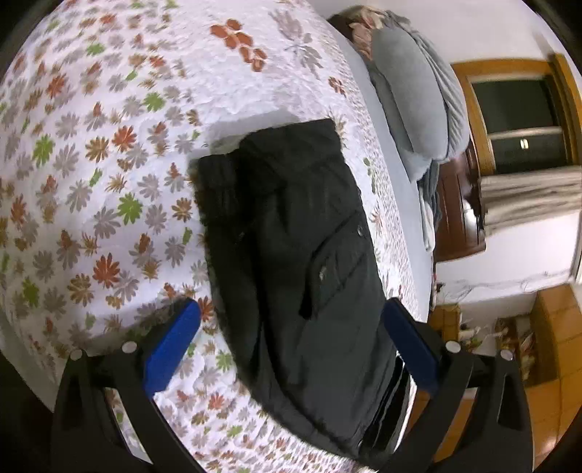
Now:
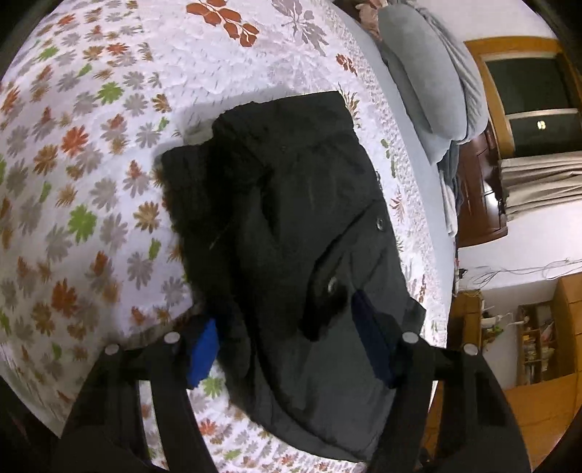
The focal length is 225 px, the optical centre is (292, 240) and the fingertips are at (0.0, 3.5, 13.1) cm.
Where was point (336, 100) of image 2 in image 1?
[330, 127]
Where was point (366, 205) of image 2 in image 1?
[349, 215]
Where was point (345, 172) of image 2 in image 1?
[335, 186]
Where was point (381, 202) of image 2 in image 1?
[361, 214]
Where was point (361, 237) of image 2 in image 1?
[344, 240]
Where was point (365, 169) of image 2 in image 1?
[350, 184]
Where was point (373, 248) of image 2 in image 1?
[354, 252]
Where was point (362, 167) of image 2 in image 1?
[347, 182]
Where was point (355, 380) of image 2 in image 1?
[339, 364]
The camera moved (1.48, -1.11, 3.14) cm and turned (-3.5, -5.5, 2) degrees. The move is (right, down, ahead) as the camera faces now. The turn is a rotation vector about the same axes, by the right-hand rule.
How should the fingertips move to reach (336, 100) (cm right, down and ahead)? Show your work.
Same point in image 1: (330, 127)
Lens distortion: too large to triangulate
Estimated depth ≈ 14.6 cm
Right of the camera ≈ 3.4 cm
Down from the camera ≈ -10.8 cm
From the fingertips = (right, down, depth) − fingertips = (3.4, -10.8, 14.6) − (0.0, 3.5, 13.1) = (3.4, -14.3, 1.5) cm
Between the fingers? no
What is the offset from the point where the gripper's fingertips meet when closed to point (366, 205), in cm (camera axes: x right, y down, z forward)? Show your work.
Same point in image 1: (349, 215)
Lens distortion: small
Corrected for the turn = (349, 215) rotated by (3.5, 5.5, -2) degrees = (372, 198)
Disparity in y = 198 − 205 = -7 px, too small to triangulate
Estimated depth ≈ 14.9 cm
Right of the camera ≈ 5.1 cm
Down from the camera ≈ -2.4 cm
From the fingertips = (right, down, depth) − fingertips = (5.1, -2.4, 14.9) − (0.0, 3.5, 13.1) = (5.1, -5.9, 1.8) cm
Between the fingers? no
